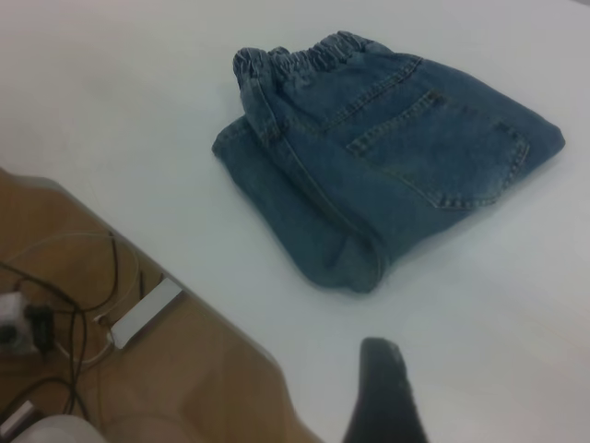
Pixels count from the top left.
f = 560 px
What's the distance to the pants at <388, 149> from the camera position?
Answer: Close to 20.3 in.
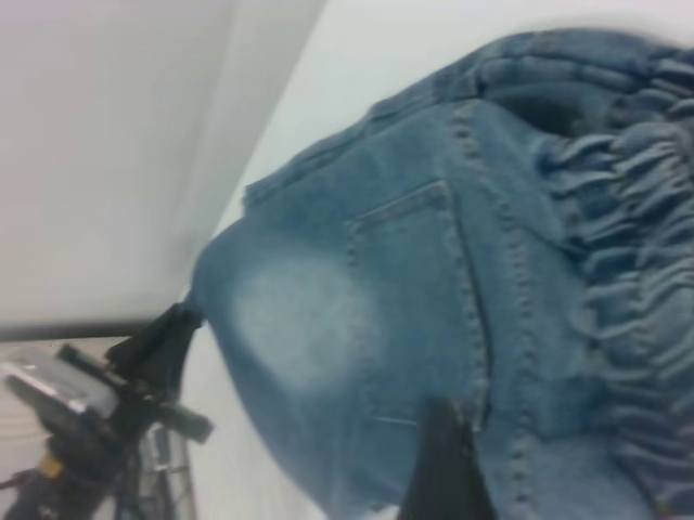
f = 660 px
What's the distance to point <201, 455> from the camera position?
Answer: Close to 34.4 in.
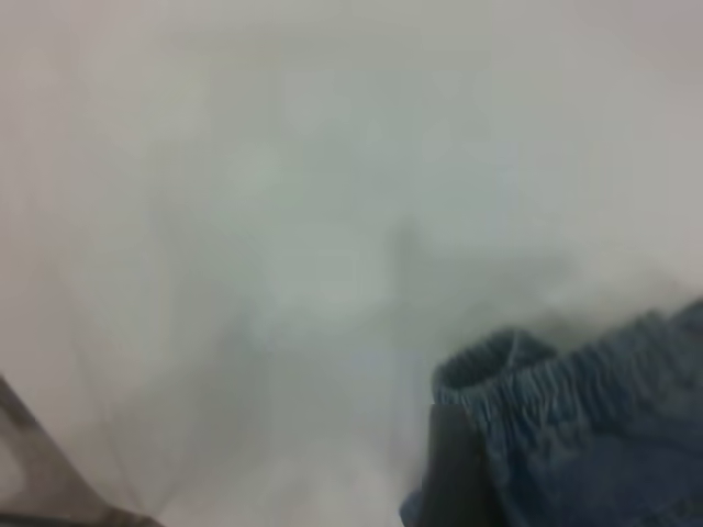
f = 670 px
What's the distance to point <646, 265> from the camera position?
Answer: Close to 15.4 in.
